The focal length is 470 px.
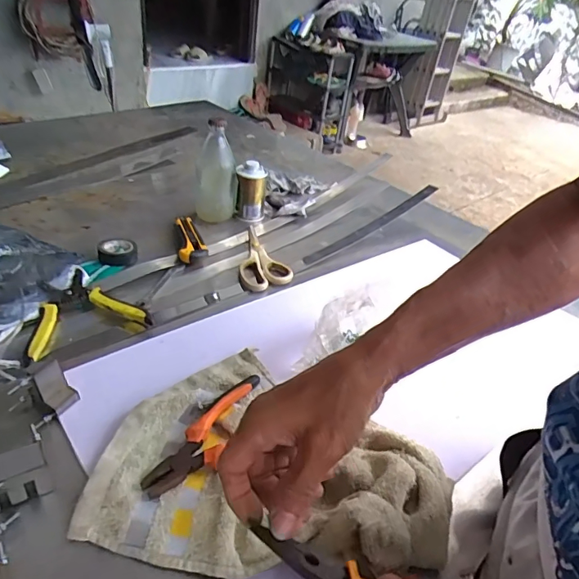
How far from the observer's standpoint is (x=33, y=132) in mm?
1049

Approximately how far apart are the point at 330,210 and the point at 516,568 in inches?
26.10

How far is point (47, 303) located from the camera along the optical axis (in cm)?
58.2

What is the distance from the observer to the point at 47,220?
769mm

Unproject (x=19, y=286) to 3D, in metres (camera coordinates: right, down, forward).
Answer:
(-0.350, -0.004, 0.611)

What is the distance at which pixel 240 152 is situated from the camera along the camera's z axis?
1157 mm

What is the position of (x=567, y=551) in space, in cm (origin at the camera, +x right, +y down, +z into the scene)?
(16.2, 15.2, 27.4)

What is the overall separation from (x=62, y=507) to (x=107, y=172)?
71.2 cm

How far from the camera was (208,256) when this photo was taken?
72.6 centimetres

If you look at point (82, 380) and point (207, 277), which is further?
point (207, 277)

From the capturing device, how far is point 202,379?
0.512 meters

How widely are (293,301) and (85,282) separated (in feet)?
0.949

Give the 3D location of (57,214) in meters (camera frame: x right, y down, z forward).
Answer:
(-0.386, -0.125, 0.786)

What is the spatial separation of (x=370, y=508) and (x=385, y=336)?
149 millimetres

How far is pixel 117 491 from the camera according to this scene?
0.404 m

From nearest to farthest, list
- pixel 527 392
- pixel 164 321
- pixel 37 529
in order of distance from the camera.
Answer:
pixel 37 529, pixel 164 321, pixel 527 392

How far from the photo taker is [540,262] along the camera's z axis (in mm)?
357

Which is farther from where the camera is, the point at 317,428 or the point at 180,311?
the point at 180,311

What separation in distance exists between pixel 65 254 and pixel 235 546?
424mm

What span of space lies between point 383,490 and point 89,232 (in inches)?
24.09

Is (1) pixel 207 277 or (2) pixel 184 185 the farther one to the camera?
(2) pixel 184 185

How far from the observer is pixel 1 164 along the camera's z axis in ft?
2.957

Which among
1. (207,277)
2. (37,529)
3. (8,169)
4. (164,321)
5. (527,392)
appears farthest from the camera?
(8,169)
